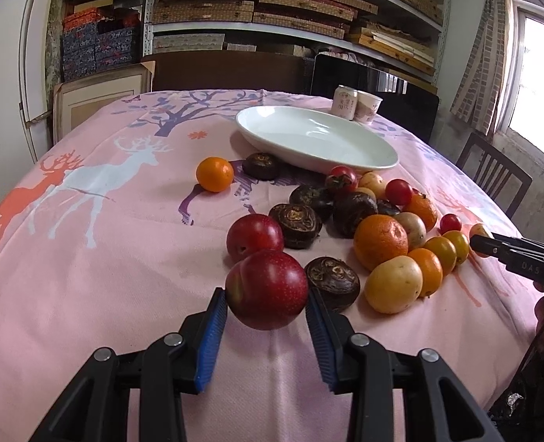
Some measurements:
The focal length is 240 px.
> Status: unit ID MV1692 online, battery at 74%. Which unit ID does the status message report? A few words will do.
Unit ID MV1692
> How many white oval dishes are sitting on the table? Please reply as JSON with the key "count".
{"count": 1}
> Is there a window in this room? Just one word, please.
Yes
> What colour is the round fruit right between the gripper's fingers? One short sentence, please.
The fruit is dark red.
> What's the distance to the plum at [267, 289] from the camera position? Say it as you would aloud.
four inches
